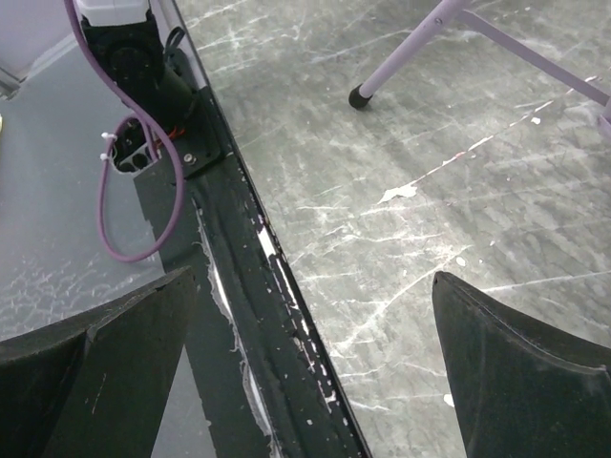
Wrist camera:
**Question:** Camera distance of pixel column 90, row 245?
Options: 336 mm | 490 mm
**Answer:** 490 mm

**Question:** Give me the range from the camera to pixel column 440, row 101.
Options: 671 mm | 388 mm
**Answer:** 388 mm

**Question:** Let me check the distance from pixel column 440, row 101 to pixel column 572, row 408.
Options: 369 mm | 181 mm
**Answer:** 369 mm

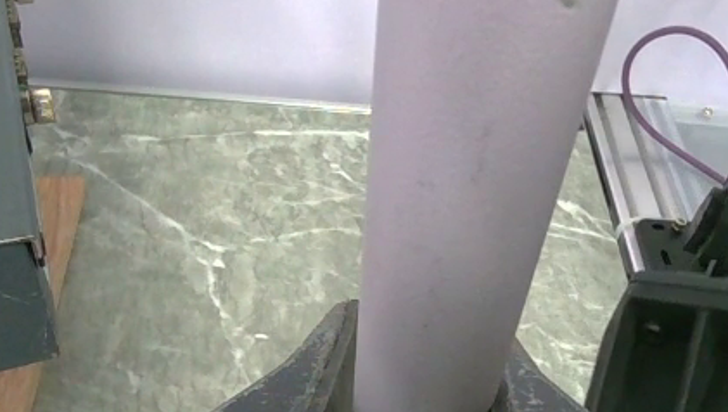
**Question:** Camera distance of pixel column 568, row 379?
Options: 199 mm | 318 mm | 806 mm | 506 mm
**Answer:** 506 mm

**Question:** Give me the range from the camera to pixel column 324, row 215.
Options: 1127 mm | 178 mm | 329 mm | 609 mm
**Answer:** 609 mm

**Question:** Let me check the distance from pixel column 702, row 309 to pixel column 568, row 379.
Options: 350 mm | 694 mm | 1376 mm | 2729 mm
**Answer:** 350 mm

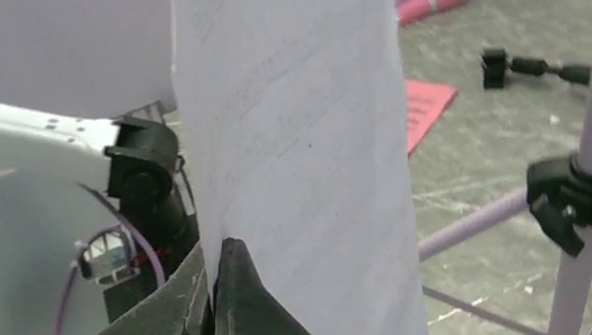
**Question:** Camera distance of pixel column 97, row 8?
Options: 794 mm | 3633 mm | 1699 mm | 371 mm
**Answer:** 794 mm

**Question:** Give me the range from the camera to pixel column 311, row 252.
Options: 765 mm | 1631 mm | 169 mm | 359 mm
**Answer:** 169 mm

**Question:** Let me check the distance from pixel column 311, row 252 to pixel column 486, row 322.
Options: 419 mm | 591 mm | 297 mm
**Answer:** 419 mm

